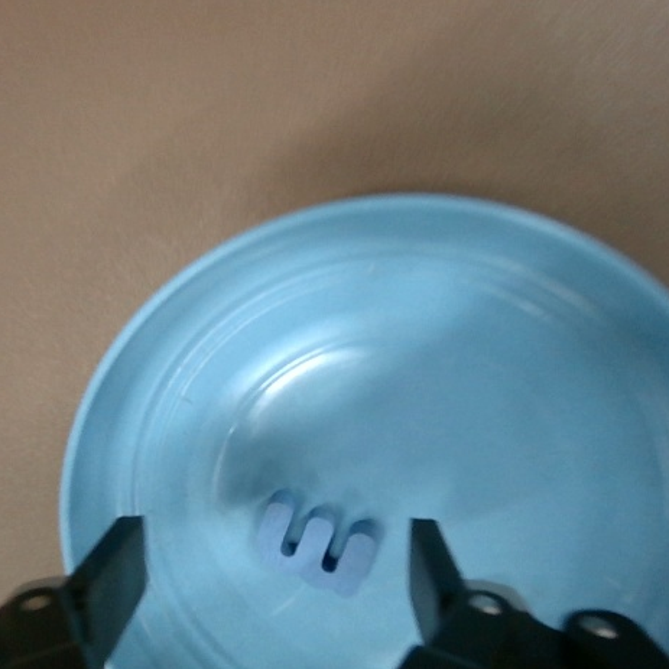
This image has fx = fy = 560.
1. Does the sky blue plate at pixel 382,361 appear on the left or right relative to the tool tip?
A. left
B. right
B.
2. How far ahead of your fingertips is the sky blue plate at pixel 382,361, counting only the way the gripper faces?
0.011 metres.
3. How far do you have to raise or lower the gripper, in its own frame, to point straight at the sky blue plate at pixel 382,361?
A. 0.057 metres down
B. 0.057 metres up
B.
